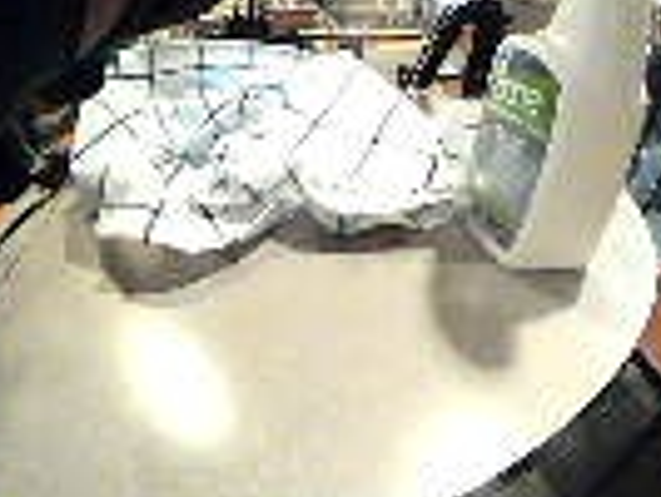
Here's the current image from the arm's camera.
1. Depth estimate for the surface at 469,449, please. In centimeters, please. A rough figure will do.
about 12 centimeters
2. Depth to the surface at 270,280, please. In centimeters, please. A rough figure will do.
about 23 centimeters
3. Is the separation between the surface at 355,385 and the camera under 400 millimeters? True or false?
true
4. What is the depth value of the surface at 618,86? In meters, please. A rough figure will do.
about 0.14 meters
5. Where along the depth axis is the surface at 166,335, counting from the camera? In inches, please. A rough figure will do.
about 8 inches
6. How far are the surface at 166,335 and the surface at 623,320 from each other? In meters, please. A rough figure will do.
about 0.26 meters
